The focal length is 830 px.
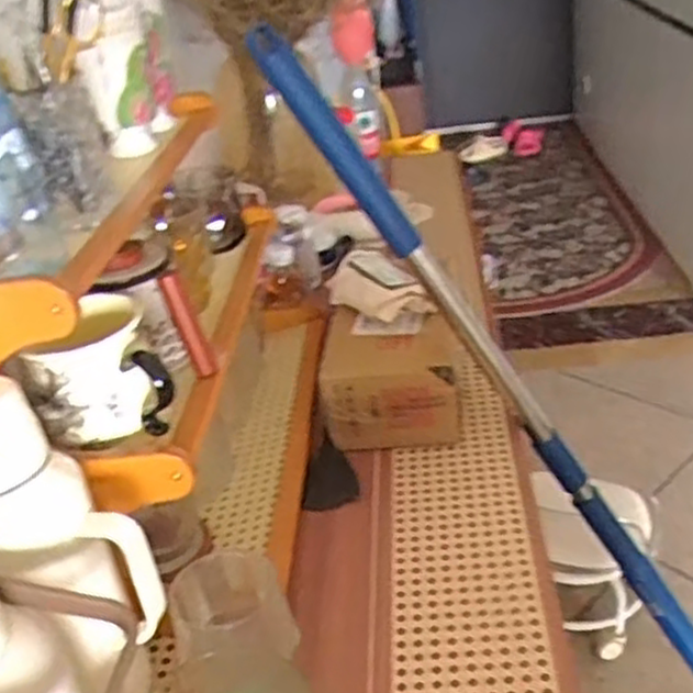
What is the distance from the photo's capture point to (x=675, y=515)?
165.1 cm

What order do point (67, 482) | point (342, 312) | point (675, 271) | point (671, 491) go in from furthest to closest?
point (675, 271)
point (671, 491)
point (342, 312)
point (67, 482)

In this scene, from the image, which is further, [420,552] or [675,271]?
[675,271]

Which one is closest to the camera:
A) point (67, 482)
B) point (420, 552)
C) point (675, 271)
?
point (67, 482)

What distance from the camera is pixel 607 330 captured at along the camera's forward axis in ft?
7.434

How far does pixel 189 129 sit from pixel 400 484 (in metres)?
0.398

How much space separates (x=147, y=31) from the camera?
28.73 inches

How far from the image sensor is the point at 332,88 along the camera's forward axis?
1.281m

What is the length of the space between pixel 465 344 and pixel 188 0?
0.581 meters

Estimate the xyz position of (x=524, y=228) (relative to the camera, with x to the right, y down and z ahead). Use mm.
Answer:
(567, -374, 2632)

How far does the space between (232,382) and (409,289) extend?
0.653 ft

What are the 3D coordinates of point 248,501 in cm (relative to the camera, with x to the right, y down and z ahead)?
(-8.6, 13.7, 73.6)

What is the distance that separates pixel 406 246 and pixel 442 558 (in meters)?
0.263

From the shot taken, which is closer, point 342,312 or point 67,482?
point 67,482

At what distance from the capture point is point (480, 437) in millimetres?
778

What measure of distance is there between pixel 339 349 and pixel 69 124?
0.322 metres

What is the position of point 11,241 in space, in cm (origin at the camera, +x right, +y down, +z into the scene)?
(-20.3, -6.4, 51.8)

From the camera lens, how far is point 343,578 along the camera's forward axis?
0.672 metres

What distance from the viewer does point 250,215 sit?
0.916m

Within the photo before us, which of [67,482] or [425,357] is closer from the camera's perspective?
[67,482]

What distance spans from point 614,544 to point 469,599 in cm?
28.4

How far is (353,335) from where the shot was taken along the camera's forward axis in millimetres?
814

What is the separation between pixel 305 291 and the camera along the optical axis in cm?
102.7
